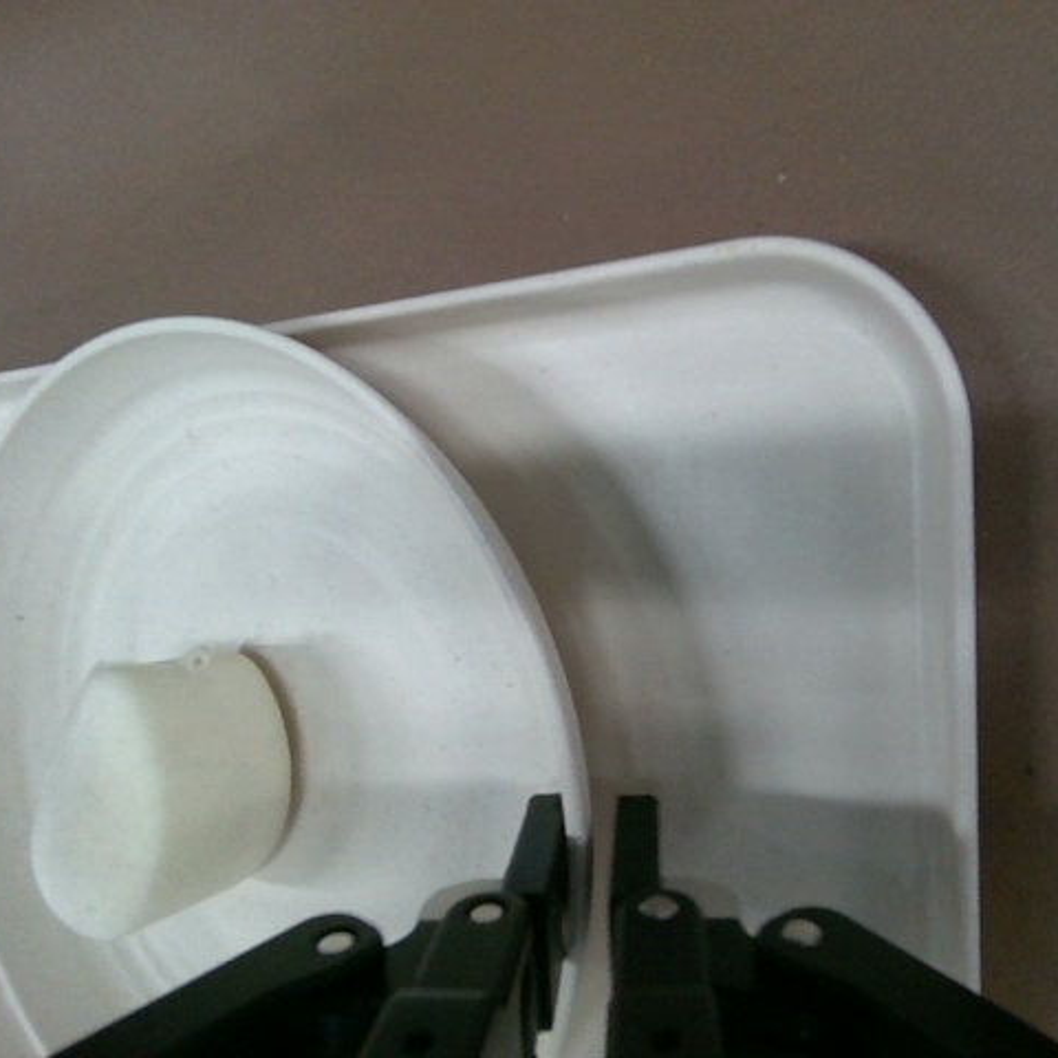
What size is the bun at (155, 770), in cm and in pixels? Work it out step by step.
Physical span: about 5.3 cm
Endpoints: (137, 663), (179, 910)
Span in pixels = sqrt((179 - 137)^2 + (910 - 663)^2) = 251 px
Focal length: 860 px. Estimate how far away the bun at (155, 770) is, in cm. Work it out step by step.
Depth = focal length * physical span / span in pixels = 860 * 5.3 / 251 = 18.2 cm
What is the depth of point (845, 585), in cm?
14.4
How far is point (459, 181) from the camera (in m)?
0.178
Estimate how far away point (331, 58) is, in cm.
19.1
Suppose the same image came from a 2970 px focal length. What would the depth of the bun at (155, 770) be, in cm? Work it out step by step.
Depth = focal length * physical span / span in pixels = 2970 * 5.3 / 251 = 62.7 cm
